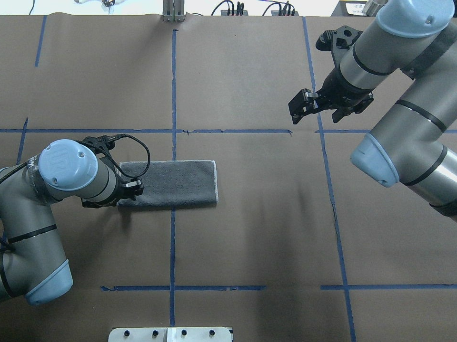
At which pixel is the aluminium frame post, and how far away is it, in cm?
(173, 10), 99.1 cm
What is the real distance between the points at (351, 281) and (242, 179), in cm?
34.2
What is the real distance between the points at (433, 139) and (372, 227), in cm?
41.7
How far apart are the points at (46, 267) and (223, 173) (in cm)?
48.9
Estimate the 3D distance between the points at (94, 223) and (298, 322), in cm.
51.9
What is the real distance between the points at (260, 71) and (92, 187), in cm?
65.2
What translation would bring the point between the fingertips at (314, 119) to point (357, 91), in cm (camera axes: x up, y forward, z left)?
2.2, -15.9, -0.9
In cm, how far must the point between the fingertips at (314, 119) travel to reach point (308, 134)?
17.8
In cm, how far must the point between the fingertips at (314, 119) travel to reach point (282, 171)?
17.9
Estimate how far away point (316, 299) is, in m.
0.753
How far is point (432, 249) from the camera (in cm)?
79.2
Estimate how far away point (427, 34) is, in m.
0.427
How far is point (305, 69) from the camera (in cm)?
97.5
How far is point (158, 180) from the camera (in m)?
0.837
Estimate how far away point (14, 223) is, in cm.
50.9
